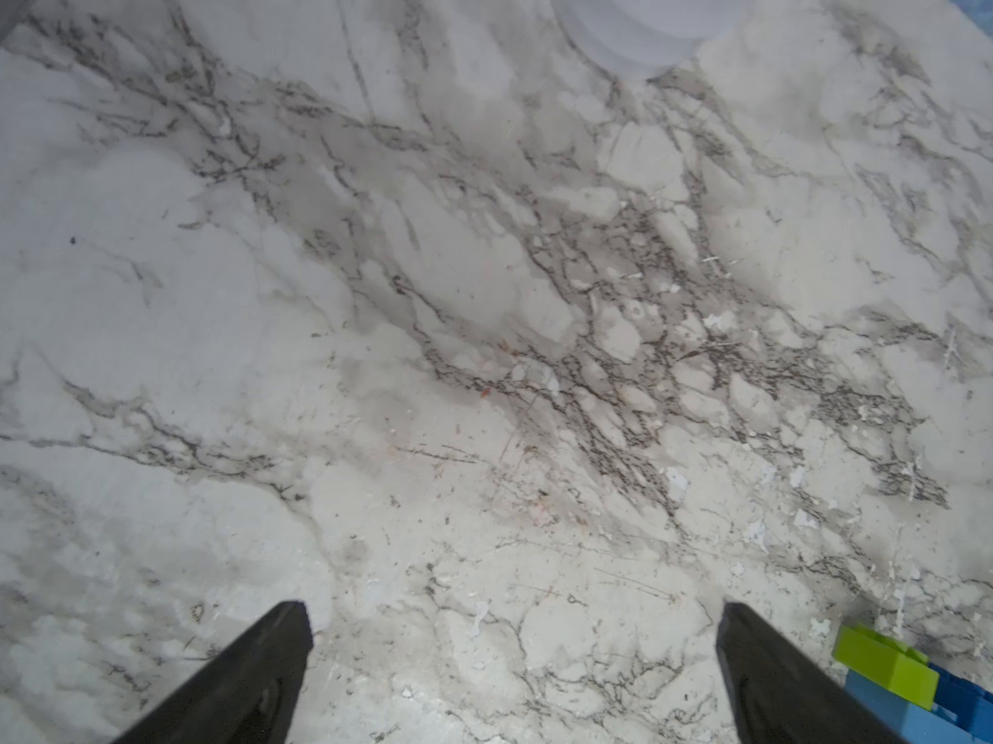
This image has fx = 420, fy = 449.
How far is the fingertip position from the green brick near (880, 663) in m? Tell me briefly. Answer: Around 0.252 meters to the green brick near (880, 663).
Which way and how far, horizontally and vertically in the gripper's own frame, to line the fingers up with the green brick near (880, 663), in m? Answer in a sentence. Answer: Go 0.198 meters to the right and 0.137 meters down.
